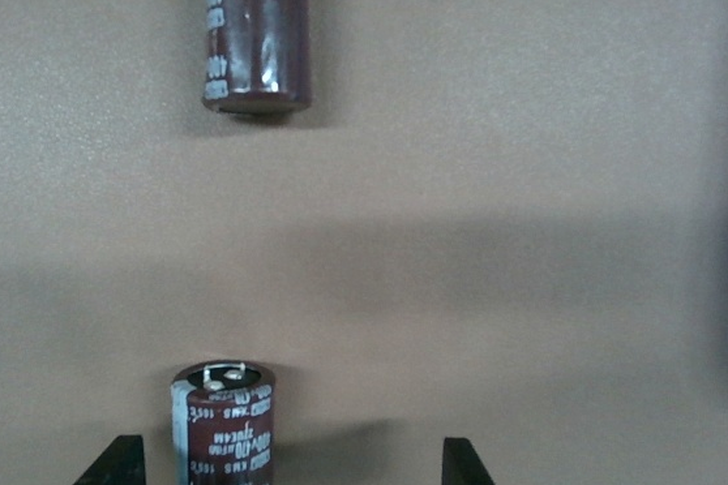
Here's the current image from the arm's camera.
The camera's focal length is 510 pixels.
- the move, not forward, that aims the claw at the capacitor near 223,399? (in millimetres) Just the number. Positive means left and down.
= [+17, -31]
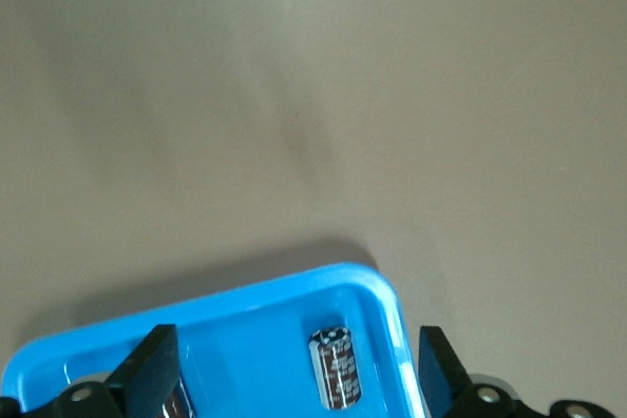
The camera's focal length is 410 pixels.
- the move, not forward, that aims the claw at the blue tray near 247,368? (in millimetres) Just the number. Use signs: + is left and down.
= [+45, +76]
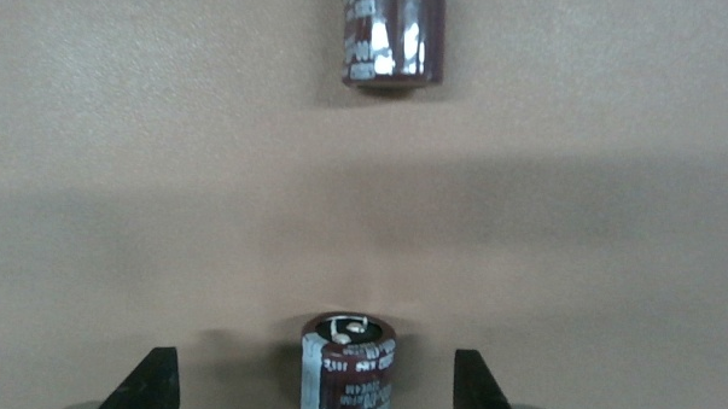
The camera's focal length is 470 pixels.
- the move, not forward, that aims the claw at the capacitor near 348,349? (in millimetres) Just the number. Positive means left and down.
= [-11, -20]
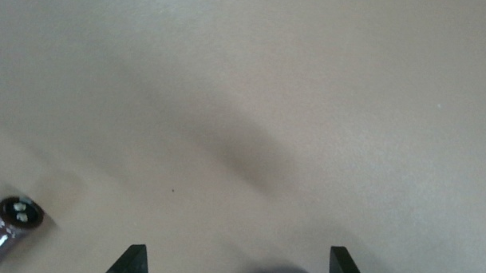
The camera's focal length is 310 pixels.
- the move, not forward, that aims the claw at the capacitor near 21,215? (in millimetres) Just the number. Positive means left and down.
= [+154, -9]
